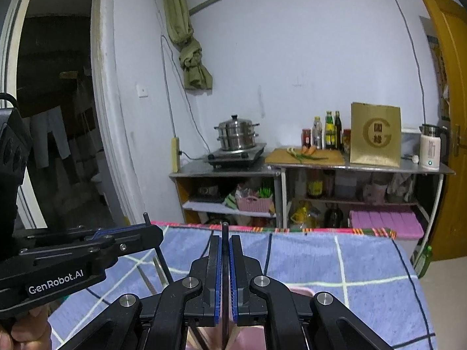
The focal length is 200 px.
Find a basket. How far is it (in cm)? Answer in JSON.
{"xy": [250, 203], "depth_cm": 121.6}
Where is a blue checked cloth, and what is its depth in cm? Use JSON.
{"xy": [369, 273], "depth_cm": 31.0}
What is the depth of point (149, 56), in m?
1.069
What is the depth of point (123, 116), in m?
1.007
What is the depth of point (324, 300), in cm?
6.2
